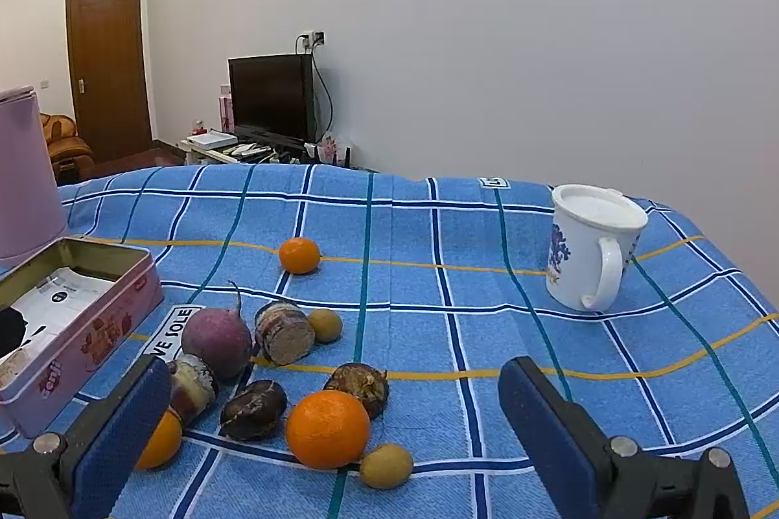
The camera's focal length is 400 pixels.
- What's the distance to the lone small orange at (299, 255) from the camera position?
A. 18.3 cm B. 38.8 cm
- B. 38.8 cm
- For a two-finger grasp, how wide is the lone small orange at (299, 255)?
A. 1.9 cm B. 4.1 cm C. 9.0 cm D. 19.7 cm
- B. 4.1 cm
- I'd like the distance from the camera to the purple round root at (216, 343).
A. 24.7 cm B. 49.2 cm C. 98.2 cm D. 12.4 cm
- A. 24.7 cm
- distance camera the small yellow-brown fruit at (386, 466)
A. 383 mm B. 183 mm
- B. 183 mm
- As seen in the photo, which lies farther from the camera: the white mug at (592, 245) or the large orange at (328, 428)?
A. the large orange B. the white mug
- B. the white mug
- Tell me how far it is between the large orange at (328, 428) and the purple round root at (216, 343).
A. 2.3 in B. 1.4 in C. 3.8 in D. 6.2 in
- C. 3.8 in
